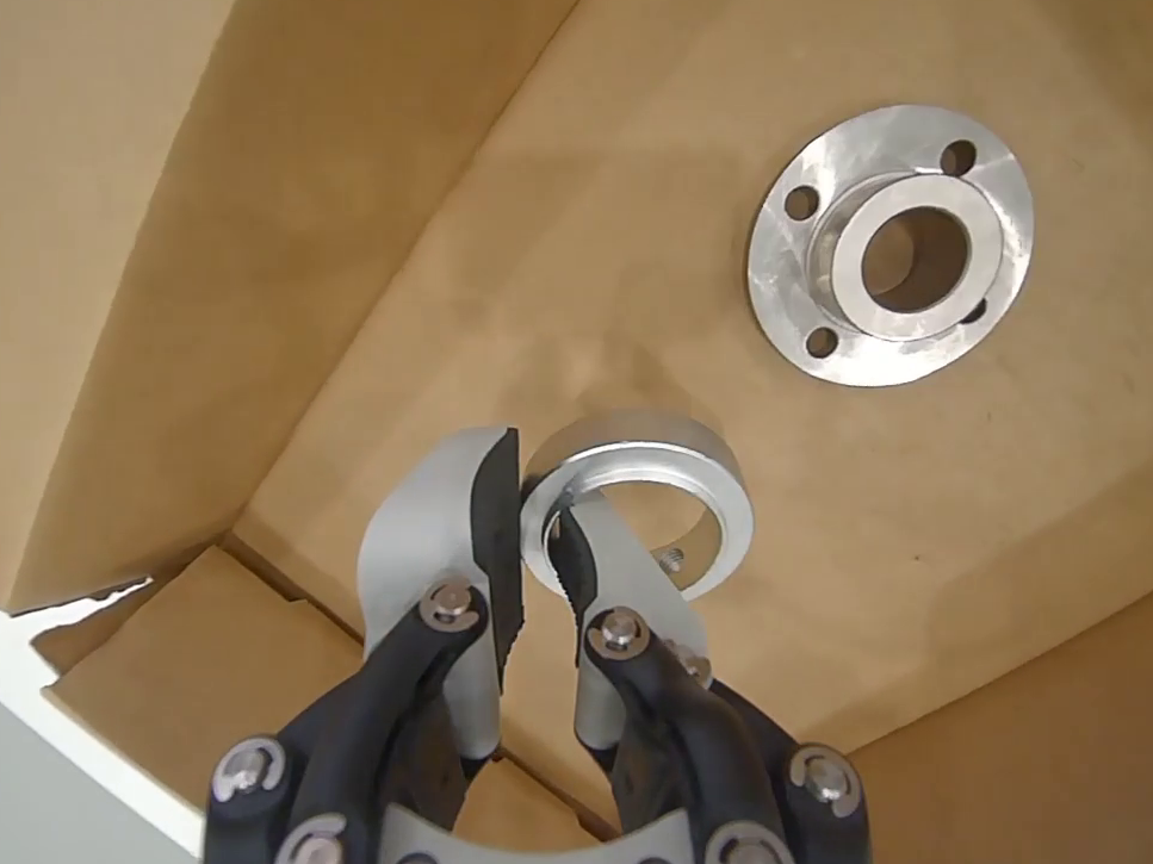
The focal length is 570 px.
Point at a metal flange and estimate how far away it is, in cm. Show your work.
Location: (912, 287)
Edges: (798, 154), (982, 338)
Span in the image = √((982 − 798)² + (338 − 154)²) = 260 px
Actual span ≈ 5.6 cm
Distance from the camera = focal length × actual span ÷ span in the image = 570 × 5.6 ÷ 260 = 12.3 cm
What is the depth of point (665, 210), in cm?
13.0
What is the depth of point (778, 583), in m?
0.162
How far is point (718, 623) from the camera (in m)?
0.172
